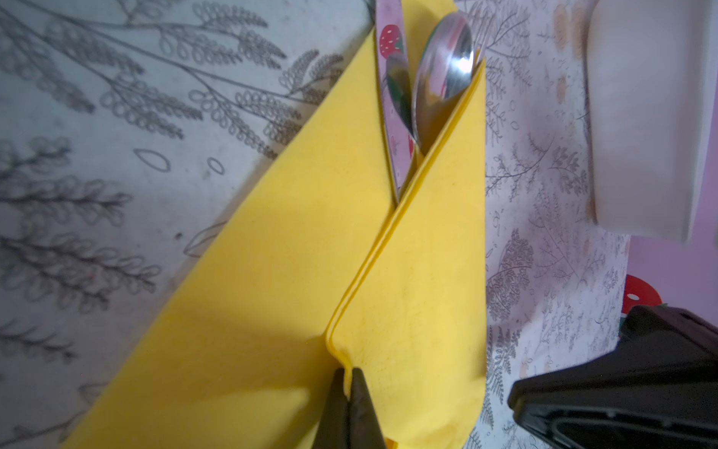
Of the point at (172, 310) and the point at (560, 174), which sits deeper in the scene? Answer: That would be the point at (560, 174).
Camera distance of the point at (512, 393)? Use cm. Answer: Looks like 12.1 centimetres.
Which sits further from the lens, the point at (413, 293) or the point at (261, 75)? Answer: It would be the point at (413, 293).
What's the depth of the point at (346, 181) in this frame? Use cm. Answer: Approximately 8.8 centimetres.
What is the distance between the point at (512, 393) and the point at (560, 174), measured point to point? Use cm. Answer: That's roughly 18.1 centimetres.
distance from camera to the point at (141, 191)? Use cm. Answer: The point at (141, 191) sits about 5.8 centimetres away.
